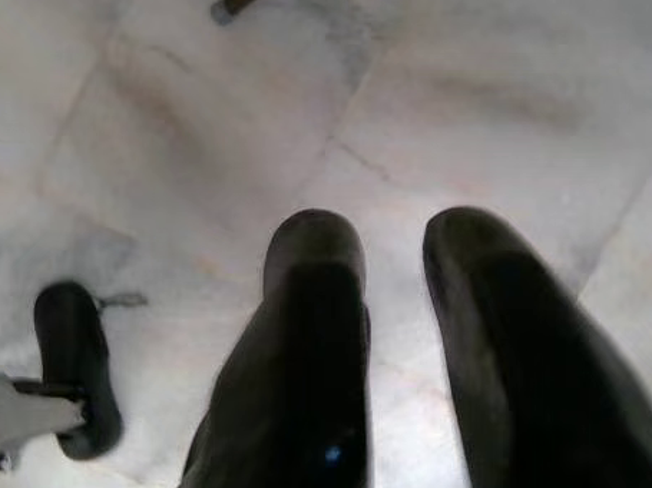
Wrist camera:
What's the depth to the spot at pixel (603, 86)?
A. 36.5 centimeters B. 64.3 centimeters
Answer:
B. 64.3 centimeters
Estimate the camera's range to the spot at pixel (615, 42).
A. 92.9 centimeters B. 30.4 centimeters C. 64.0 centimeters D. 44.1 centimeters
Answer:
C. 64.0 centimeters
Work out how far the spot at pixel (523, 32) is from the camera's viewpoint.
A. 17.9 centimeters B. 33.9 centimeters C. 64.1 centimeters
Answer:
C. 64.1 centimeters
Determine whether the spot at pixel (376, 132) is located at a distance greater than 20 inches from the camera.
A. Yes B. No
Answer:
A. Yes
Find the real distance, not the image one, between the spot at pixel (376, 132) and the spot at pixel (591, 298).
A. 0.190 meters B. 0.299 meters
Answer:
B. 0.299 meters
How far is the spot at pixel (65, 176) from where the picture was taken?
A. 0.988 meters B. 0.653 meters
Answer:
B. 0.653 meters
